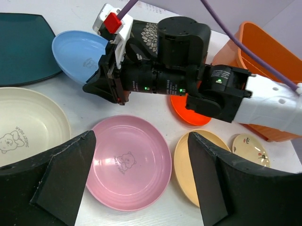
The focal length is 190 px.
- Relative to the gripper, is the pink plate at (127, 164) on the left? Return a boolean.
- true
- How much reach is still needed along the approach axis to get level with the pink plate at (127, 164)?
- 89 millimetres
